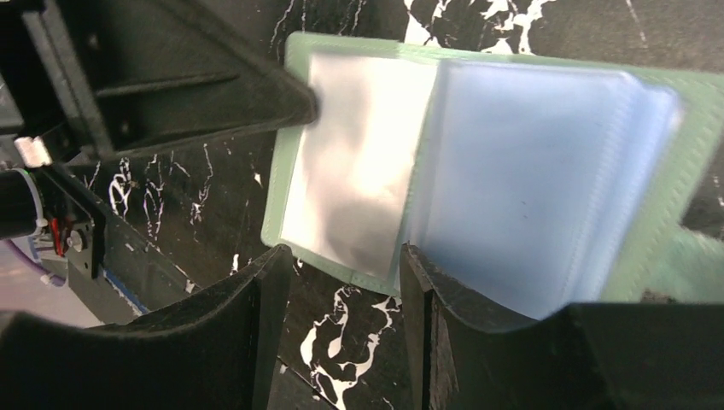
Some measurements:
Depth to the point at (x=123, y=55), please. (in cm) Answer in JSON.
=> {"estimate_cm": 12.7}
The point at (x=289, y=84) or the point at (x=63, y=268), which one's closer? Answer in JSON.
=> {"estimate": "point at (x=289, y=84)"}
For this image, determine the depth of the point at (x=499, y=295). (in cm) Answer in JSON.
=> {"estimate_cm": 13.7}
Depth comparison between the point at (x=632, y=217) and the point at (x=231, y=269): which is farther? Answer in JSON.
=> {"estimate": "point at (x=231, y=269)"}
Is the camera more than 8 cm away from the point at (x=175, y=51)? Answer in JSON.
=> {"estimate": true}
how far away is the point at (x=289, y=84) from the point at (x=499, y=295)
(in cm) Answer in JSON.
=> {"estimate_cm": 11.6}
